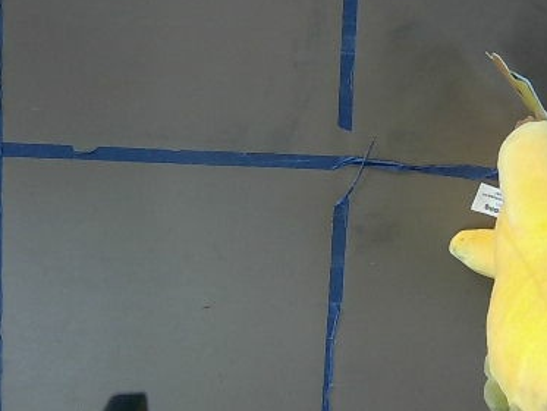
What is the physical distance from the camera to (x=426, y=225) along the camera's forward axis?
0.478 metres

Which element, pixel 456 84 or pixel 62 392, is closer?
pixel 456 84

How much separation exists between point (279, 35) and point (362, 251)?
0.162 m

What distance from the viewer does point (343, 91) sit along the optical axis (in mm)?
465

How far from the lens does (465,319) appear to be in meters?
0.489

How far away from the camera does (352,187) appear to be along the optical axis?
476 millimetres

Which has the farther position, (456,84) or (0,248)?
(0,248)

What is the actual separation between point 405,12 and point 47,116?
25.7 centimetres

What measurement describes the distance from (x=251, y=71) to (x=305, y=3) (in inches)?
2.32

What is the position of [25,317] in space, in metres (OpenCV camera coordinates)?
(-0.177, 0.080, 0.500)

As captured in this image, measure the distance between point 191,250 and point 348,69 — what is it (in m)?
0.168

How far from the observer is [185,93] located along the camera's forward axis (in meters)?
0.469

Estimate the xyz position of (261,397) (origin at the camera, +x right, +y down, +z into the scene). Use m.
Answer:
(-0.008, 0.138, 0.504)

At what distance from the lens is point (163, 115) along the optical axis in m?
0.472

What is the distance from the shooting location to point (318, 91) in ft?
1.527

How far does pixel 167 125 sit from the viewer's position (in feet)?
1.553

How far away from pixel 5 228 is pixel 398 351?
0.960 ft

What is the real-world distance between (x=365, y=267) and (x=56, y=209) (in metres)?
0.222

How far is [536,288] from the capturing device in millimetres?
325

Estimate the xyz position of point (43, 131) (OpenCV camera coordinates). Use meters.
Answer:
(-0.160, -0.052, 0.477)

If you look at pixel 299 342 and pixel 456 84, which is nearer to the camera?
pixel 456 84
